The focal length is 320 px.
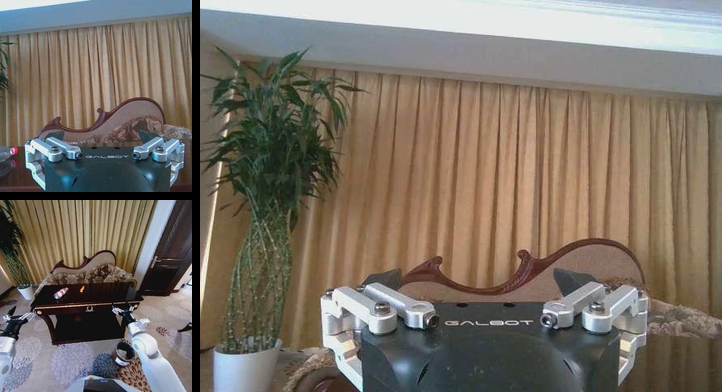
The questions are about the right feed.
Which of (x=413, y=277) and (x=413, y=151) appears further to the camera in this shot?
(x=413, y=151)

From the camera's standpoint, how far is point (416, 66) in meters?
2.458

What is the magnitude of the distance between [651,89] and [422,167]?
76.83 inches

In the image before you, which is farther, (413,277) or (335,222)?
(335,222)

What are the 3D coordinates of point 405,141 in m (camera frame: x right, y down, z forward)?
(-0.471, -0.486, 2.663)

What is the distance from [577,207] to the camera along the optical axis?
2.692 meters

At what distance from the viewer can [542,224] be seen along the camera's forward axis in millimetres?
2649

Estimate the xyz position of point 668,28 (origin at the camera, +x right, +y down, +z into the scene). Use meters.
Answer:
(1.278, -1.055, 1.972)

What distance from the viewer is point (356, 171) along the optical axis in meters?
2.614

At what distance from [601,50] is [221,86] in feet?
7.687

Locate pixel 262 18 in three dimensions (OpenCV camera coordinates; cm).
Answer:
(-121.6, -109.8, 194.2)

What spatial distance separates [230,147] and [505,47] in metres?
1.750

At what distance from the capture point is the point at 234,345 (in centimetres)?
177.1

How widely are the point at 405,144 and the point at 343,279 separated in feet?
3.884

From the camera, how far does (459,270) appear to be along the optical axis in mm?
2563

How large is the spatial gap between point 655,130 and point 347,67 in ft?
8.847

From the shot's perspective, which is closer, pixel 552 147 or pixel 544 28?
pixel 544 28

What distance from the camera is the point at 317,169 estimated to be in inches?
86.32

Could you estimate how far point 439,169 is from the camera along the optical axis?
2653 mm

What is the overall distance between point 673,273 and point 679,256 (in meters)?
0.204

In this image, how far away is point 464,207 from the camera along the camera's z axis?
2.614m
